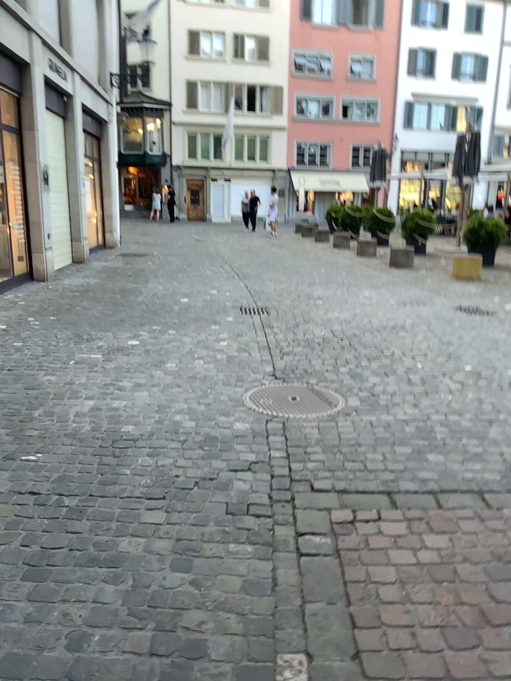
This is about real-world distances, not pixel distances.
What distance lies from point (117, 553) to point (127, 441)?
1.05 meters

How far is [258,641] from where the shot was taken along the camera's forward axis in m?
1.74

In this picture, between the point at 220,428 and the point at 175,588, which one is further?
the point at 220,428

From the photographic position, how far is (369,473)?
9.39 ft

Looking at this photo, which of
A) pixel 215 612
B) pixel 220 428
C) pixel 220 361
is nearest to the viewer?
pixel 215 612

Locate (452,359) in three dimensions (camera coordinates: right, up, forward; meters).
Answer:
(1.69, -0.22, 4.83)

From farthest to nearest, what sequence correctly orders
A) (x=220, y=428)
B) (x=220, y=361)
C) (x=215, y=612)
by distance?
1. (x=220, y=361)
2. (x=220, y=428)
3. (x=215, y=612)

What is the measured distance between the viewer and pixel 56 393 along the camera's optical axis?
3.85m

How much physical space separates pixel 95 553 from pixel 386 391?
254 centimetres

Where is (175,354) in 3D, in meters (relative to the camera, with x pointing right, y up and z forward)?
(-0.69, -0.18, 4.97)

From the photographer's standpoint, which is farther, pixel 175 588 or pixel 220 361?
pixel 220 361

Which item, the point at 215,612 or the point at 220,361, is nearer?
the point at 215,612

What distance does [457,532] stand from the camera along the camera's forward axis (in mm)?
2326

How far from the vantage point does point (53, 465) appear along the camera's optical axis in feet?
9.29

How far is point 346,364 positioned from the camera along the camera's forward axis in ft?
15.6

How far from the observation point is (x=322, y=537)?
90.6 inches

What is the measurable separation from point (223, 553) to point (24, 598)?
713 millimetres

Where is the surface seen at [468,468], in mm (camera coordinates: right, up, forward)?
(1096, -693, 2893)

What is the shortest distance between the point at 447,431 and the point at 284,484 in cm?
118

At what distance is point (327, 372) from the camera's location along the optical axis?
14.9 ft

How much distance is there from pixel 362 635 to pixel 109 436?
1.88 metres

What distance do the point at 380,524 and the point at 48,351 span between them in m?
3.44

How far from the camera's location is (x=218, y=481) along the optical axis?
276 centimetres
